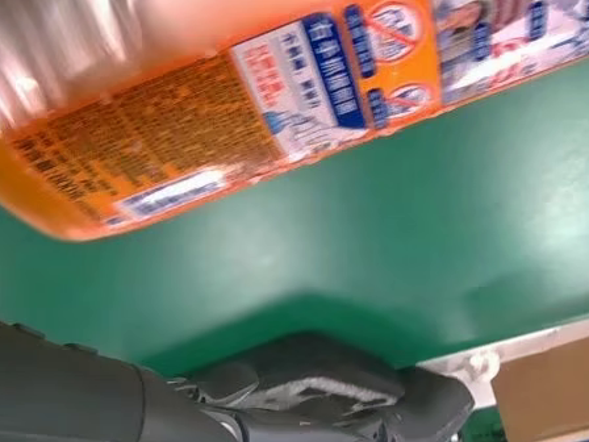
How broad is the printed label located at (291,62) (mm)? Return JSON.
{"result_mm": 26}

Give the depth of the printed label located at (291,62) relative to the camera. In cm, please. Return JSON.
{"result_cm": 13.9}

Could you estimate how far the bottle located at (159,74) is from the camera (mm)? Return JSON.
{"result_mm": 135}

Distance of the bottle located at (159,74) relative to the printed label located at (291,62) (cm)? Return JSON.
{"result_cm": 3.2}

